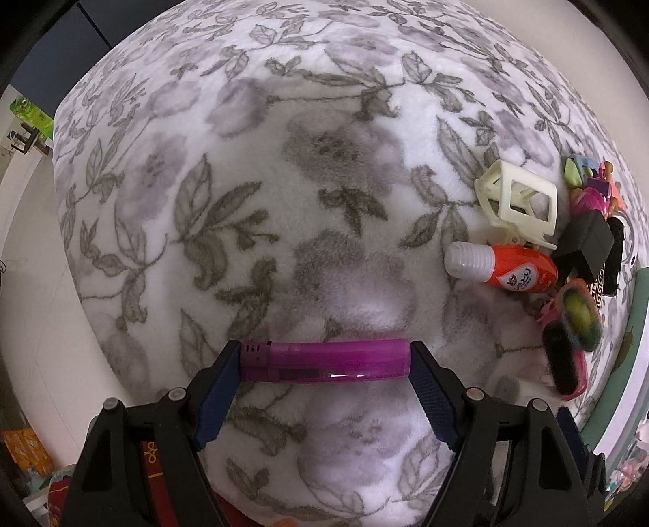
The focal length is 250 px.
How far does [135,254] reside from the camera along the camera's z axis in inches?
4.80

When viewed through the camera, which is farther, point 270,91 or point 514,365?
point 270,91

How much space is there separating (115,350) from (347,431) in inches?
5.95

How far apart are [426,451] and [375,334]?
0.263ft

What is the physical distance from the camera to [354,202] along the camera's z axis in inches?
4.84

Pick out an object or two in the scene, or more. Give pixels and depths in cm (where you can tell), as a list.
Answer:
- black box (584, 243)
- purple lighter (324, 360): 10.2 cm
- floral blanket (243, 182): 12.5 cm
- white cap (469, 261): 10.5 cm

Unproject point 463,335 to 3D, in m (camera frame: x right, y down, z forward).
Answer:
(0.074, 0.030, 0.115)

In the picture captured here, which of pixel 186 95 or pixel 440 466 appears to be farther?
pixel 186 95

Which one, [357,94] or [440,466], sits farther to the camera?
[357,94]

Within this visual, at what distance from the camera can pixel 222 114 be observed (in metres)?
0.131

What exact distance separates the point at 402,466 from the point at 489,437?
8.8cm

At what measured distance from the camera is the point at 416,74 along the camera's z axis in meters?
0.134

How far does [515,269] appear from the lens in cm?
9.8

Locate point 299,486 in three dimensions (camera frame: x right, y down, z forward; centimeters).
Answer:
(-1.4, 12.0, 10.6)

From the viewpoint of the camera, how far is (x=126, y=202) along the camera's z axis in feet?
0.413

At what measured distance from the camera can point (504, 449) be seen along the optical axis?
10.5 centimetres

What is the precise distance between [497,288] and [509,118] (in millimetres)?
150

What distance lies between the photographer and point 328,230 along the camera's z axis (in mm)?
122
